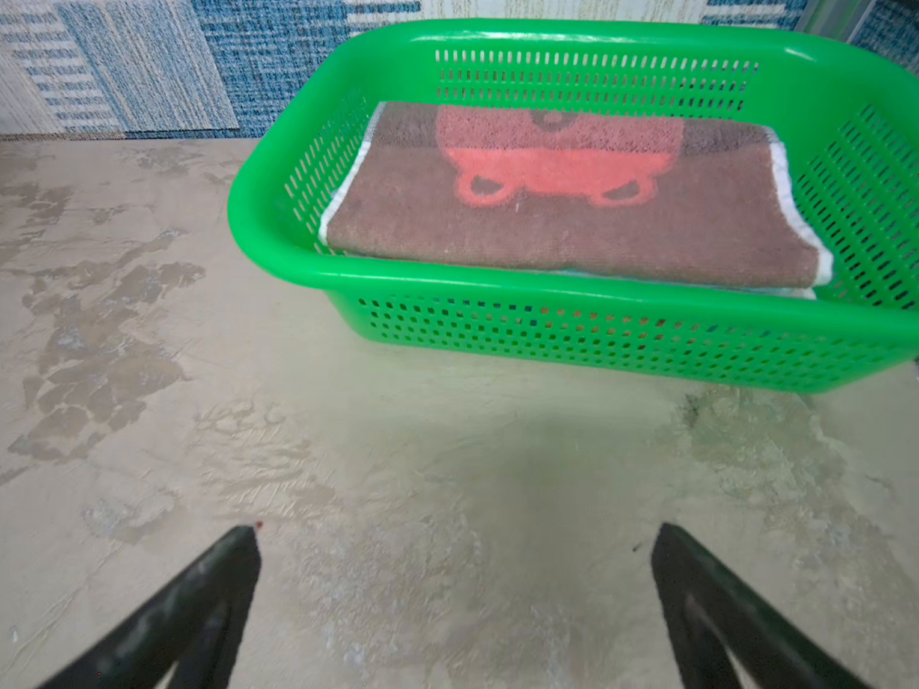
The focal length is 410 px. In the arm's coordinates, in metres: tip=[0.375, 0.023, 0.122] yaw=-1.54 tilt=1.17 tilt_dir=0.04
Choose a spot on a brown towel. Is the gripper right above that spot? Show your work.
Brown towel: pixel (633, 197)
Going straight down, the gripper lands at: (461, 619)
Gap right in the image ≈ 0.102 m
Gap up in the image ≈ 0.176 m
Image right, in the arm's axes = (cos(yaw), sin(yaw)) = (cos(-1.54), sin(-1.54)) = (0.031, -1.000)
Image up, in the arm's axes = (-sin(yaw), cos(yaw)) = (1.000, 0.031)
Move = gap right × image right + gap up × image up = 0.102 × (0.031, -1.000) + 0.176 × (1.000, 0.031) = (0.179, -0.097) m
Target = tip + move = (0.375, 0.023) + (0.179, -0.097) = (0.554, -0.074) m
Distance to move = √(0.179² + (-0.097)²) = 0.204 m
Lined up (within 0.02 m)? 0.204 ≥ 0.02, so no
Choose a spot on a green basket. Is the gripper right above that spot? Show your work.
Green basket: pixel (917, 202)
Going straight down, the gripper lands at: (461, 619)
Gap right in the image ≈ 0.253 m
Gap up in the image ≈ 0.165 m
Image right, in the arm's axes = (cos(yaw), sin(yaw)) = (cos(-1.54), sin(-1.54)) = (0.031, -1.000)
Image up, in the arm's axes = (-sin(yaw), cos(yaw)) = (1.000, 0.031)
Move = gap right × image right + gap up × image up = 0.253 × (0.031, -1.000) + 0.165 × (1.000, 0.031) = (0.173, -0.248) m
Target = tip + move = (0.375, 0.023) + (0.173, -0.248) = (0.548, -0.225) m
Distance to move = √(0.173² + (-0.248)²) = 0.302 m
Lined up (within 0.02 m)? 0.302 ≥ 0.02, so no
